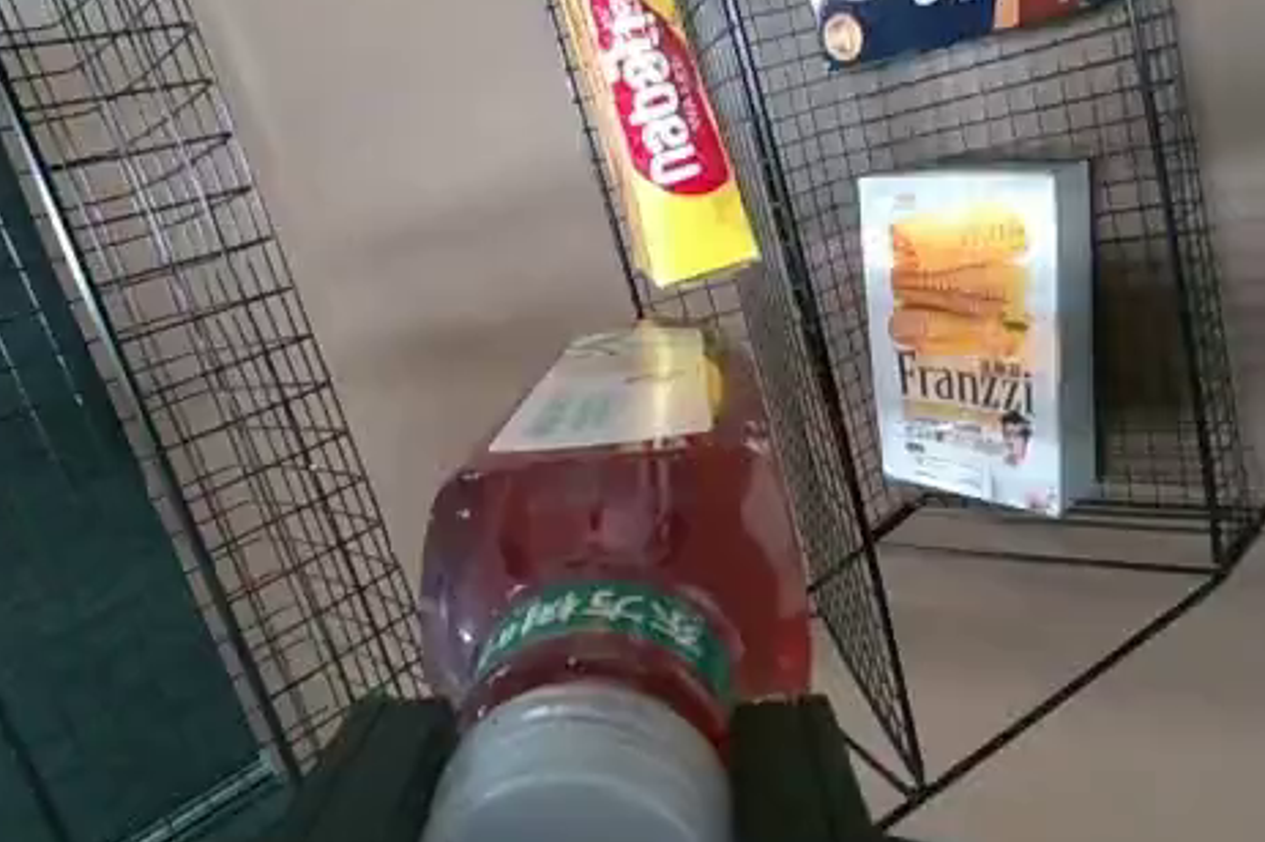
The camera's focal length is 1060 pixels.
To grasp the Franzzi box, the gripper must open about 0.103 meters.
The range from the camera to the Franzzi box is 0.483 meters.
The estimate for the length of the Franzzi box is 0.161 meters.
